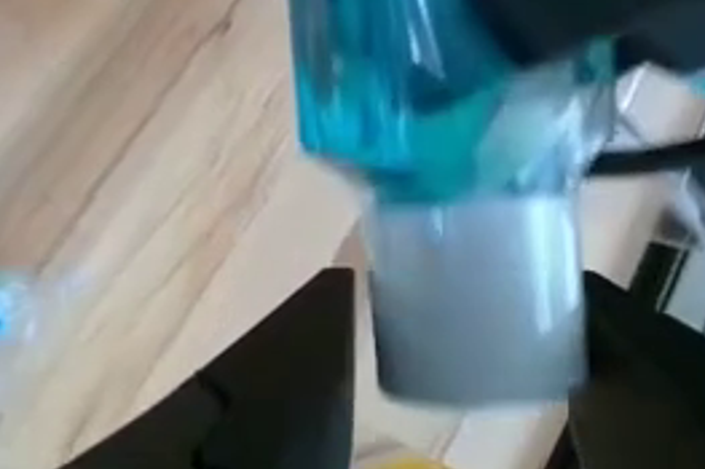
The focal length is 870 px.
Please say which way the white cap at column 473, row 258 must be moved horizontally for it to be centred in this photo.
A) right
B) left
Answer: B
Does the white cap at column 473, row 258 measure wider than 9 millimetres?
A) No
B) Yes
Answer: B
